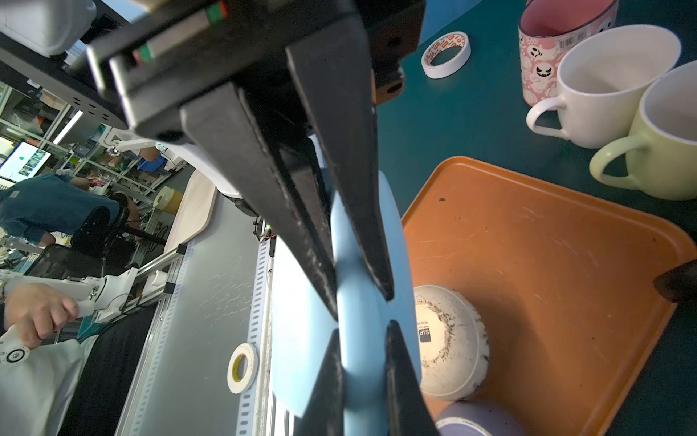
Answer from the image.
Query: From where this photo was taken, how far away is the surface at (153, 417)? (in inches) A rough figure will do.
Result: Around 21 in
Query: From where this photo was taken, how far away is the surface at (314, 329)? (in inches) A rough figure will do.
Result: Around 4 in
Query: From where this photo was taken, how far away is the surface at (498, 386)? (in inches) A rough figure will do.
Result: Around 10 in
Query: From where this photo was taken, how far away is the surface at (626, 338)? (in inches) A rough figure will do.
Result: Around 9 in
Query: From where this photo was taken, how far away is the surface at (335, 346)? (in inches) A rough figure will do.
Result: Around 3 in
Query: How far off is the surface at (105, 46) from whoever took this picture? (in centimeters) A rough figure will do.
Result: Around 6 cm
